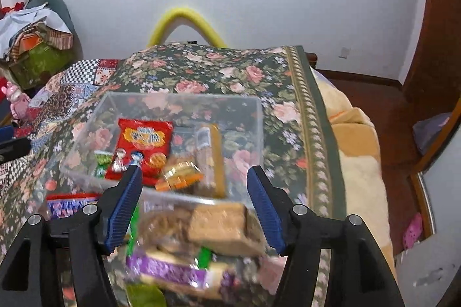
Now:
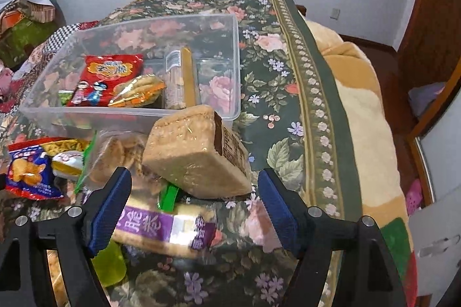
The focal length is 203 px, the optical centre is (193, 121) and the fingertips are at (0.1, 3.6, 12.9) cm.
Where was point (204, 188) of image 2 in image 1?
[230, 251]
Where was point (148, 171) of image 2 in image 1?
[190, 242]
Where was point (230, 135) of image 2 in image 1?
[253, 219]
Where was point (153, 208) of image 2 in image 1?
[191, 265]
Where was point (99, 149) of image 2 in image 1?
[148, 224]
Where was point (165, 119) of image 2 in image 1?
[206, 208]
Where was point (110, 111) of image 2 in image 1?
[157, 193]
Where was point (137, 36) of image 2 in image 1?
[164, 98]
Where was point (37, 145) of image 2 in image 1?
[74, 200]
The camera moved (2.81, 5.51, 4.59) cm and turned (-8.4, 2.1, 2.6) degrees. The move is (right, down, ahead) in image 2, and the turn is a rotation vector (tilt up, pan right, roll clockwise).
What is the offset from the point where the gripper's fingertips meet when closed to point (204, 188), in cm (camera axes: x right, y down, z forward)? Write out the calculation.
In image 1: (230, 251)
Lens distortion: too large to triangulate
Depth by eye ≈ 14.5 cm
Right of the camera ≈ 0.8 cm
Down from the camera ≈ 5.0 cm
Offset = (right, down, depth) - fingertips = (0.8, 5.0, 14.5) - (0.1, 3.6, 12.9) = (0.7, 1.4, 1.6) cm
Between the fingers? maybe
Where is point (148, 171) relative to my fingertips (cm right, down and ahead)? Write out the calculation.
In image 1: (190, 242)
Lens distortion: large, but it mostly cancels out here
Corrected for the turn = (190, 242) rotated by (8.4, -2.1, -2.6) degrees = (187, 205)
Disparity in x = 187 - 148 = 39 px
Pixels from centre = 187 - 193 = -6 px
Depth = (focal length * move right - pixels from centre * move ahead) / disparity = (203 * 2.81 - (-6) * 4.59) / 39 = (570.43 - (-27.54)) / 39 = 597.97 / 39 = 15.3 cm
Right of the camera ≈ -3.5 cm
Down from the camera ≈ 3.9 cm
Offset = (right, down, depth) - fingertips = (-3.5, 3.9, 15.3) - (0.1, 3.6, 12.9) = (-3.6, 0.3, 2.4) cm
Between the fingers? no
